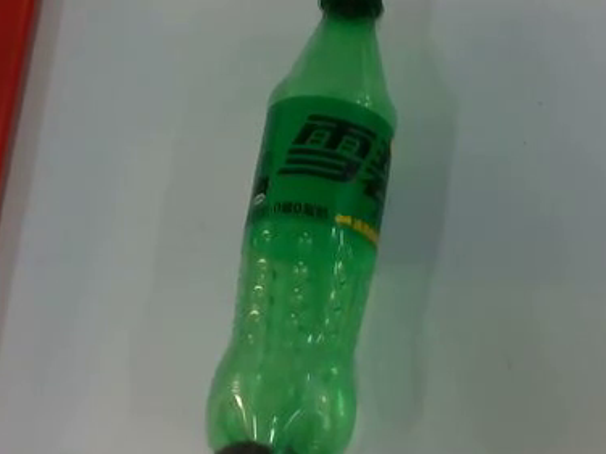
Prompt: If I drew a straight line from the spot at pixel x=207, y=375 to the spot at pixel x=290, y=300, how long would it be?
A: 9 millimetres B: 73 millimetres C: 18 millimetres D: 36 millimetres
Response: B: 73 millimetres

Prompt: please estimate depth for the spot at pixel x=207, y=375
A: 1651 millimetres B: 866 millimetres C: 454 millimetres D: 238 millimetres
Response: C: 454 millimetres

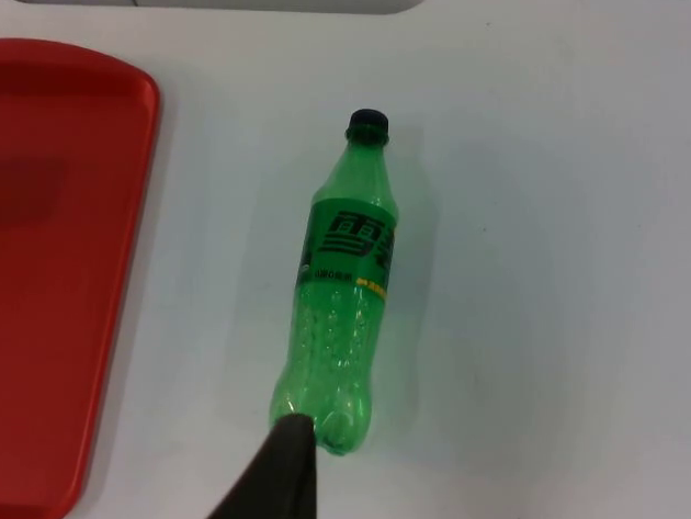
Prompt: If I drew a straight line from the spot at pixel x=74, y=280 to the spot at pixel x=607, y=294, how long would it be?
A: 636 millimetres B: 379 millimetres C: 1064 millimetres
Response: B: 379 millimetres

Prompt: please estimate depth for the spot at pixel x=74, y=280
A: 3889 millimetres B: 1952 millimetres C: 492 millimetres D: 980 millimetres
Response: C: 492 millimetres

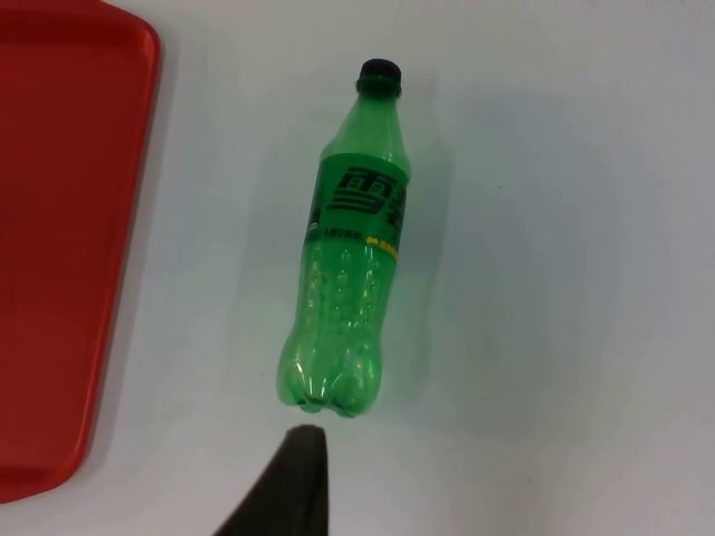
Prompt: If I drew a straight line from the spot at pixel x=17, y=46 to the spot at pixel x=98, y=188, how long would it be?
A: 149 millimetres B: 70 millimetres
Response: A: 149 millimetres

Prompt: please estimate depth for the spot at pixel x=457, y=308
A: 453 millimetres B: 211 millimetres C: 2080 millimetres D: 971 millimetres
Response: A: 453 millimetres

